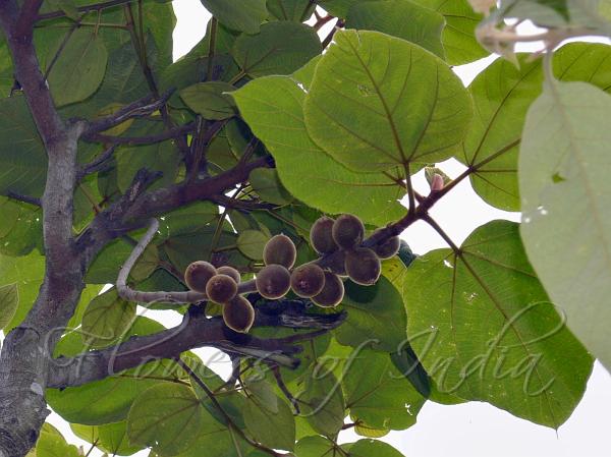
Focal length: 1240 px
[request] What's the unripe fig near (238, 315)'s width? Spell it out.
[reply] twenty-seven millimetres
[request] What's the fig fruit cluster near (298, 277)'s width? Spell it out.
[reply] sixty-one millimetres
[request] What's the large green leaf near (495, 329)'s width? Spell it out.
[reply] one hundred sixty-two millimetres
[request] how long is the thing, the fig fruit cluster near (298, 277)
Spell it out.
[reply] one hundred seventy-five millimetres
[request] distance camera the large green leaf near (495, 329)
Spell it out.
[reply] one thousand ninety-six millimetres
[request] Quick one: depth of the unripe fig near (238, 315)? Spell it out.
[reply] one thousand thirty-six millimetres
